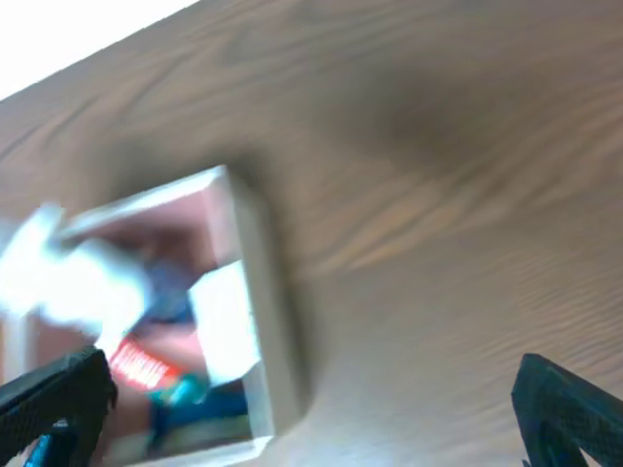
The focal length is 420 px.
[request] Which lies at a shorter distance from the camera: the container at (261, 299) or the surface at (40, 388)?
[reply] The surface at (40, 388)
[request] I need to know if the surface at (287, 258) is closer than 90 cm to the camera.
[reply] Yep
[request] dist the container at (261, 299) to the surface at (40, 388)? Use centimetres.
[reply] 23.7 cm
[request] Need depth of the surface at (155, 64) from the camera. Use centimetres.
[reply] 47.8 cm
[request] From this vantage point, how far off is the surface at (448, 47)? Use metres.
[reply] 0.390 m
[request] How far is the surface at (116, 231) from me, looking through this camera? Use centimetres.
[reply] 35.8 cm
